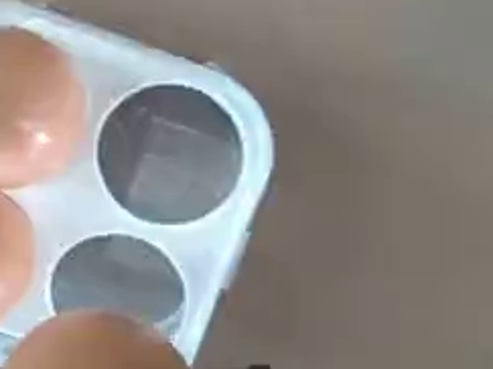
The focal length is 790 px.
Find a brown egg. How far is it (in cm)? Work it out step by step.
Pixel: (3, 96)
Edges: (5, 29), (5, 185)
Size in the image = 185 − 29 = 156 px
Physical size ≈ 4.1 cm
Distance from the camera = focal length × physical size ÷ size in the image = 790 × 4.1 ÷ 156 = 20.8 cm
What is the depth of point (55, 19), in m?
0.212
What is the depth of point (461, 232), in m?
0.254
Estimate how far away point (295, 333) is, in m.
0.266
